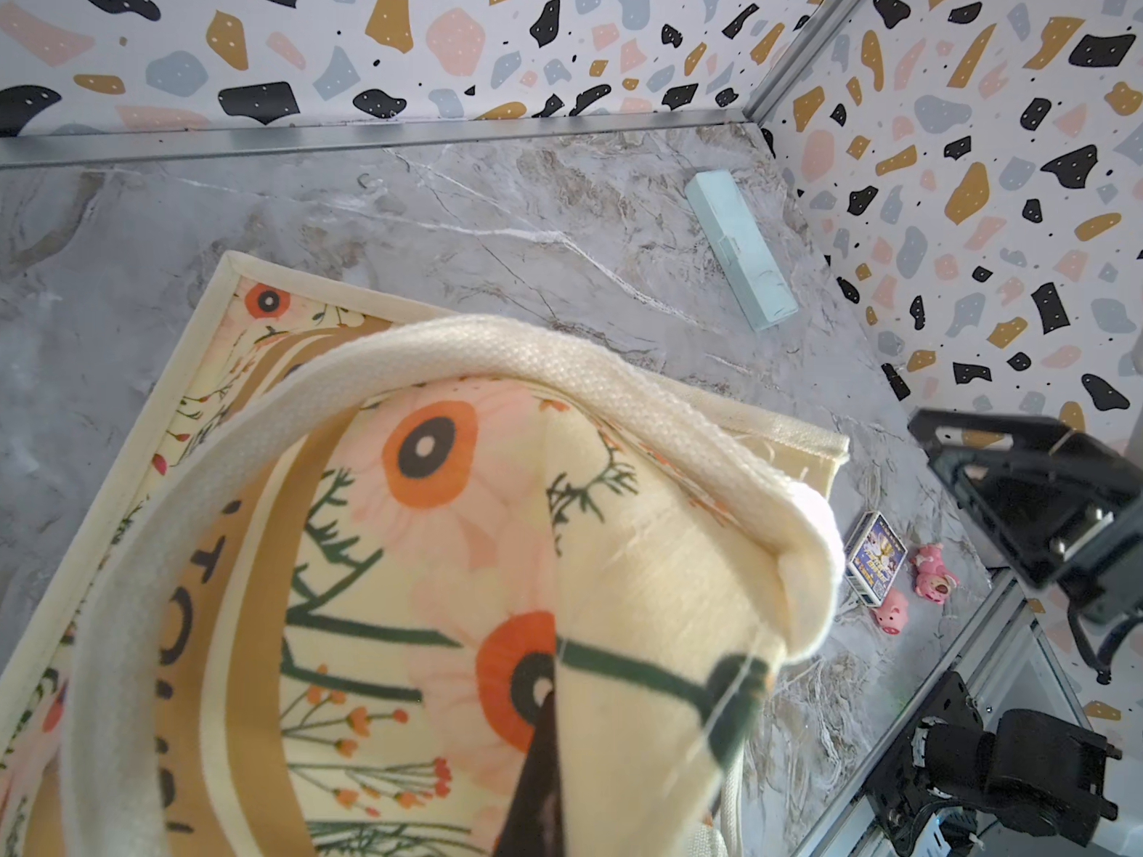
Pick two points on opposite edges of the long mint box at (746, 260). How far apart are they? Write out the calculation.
Real span ≈ 19.9 cm
Endpoints: (701, 171), (778, 322)
Span in the image = √((778 - 701)² + (322 - 171)²) = 169 px
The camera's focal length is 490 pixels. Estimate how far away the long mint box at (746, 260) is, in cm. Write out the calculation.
Depth = focal length × real span / span in the image = 490 × 19.9 / 169 = 57.7 cm
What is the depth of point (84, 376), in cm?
31.2
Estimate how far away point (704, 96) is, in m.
0.68
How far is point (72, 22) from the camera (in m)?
0.31
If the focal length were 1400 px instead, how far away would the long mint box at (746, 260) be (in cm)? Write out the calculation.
Depth = focal length × real span / span in the image = 1400 × 19.9 / 169 = 164.9 cm
